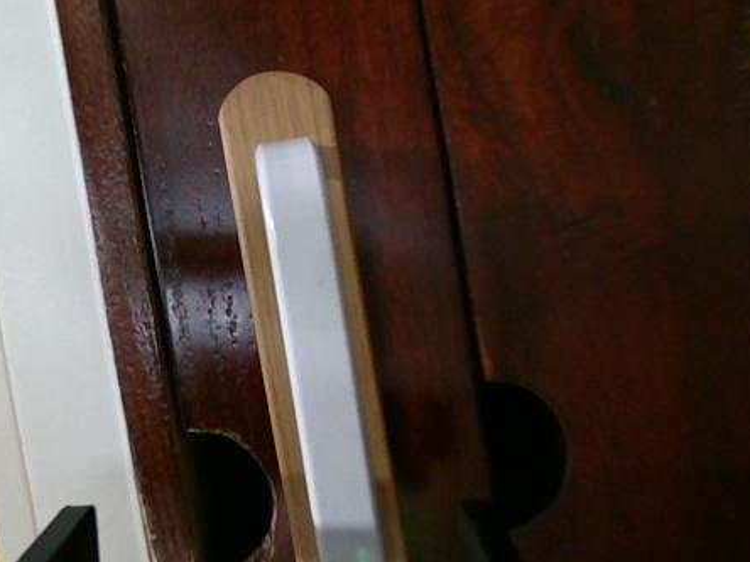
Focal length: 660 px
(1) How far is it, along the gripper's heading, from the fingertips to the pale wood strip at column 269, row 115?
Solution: 2.1 centimetres.
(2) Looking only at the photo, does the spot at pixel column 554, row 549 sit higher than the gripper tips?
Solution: No.
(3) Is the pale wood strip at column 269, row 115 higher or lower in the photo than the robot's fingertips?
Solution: Higher.
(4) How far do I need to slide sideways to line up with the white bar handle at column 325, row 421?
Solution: 1.3 centimetres to the right.
